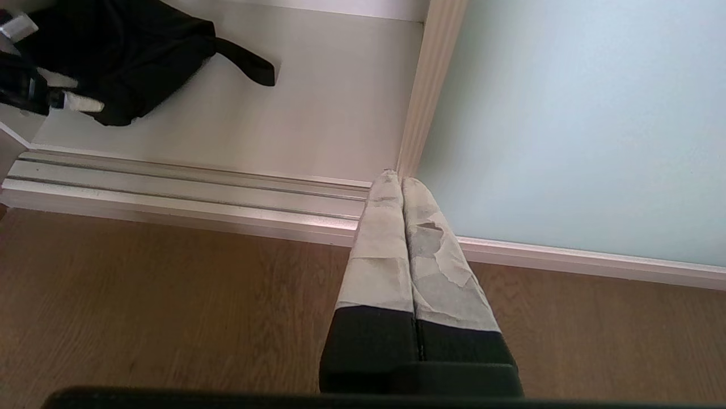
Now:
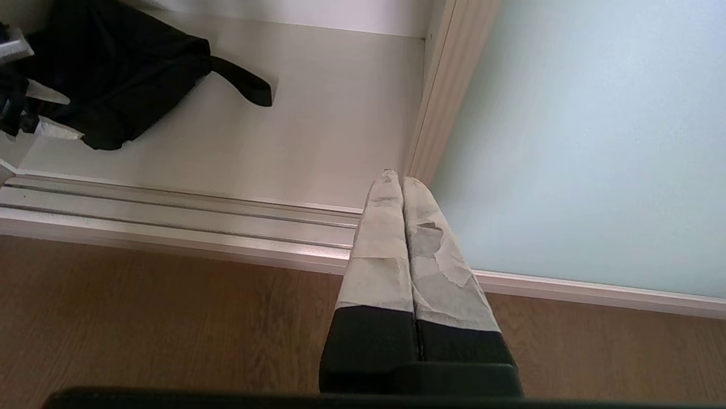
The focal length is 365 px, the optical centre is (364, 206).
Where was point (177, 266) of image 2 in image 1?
[184, 238]
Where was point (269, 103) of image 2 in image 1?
[272, 83]
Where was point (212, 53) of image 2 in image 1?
[217, 35]
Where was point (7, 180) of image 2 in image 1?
[20, 155]
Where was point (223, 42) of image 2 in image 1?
[227, 25]
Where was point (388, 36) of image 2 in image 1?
[389, 20]
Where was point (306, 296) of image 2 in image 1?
[309, 266]
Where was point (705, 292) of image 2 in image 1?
[692, 259]
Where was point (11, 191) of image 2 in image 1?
[25, 165]
